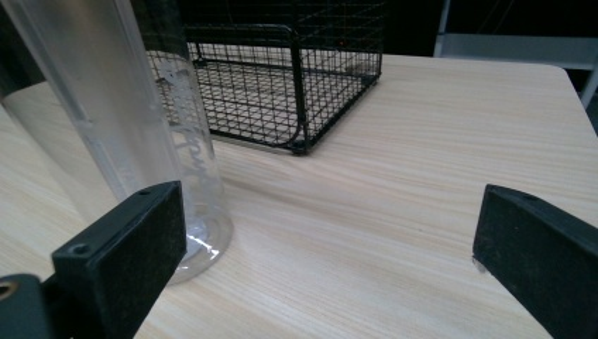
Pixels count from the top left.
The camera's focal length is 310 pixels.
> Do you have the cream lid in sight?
no
> distance from camera to point <577, 165> (centimetres)? Reply in plain English.
Estimated at 23.6 centimeters.
> Does point <395, 89> sit beyond the 30 centimeters mark from the camera?
yes
> So how far away from us is the jar at <141, 127> in this picture (centimetres)? Reply in plain English. Not visible? Then just say 'missing'.
The camera is 12.4 centimeters from the jar at <141, 127>.
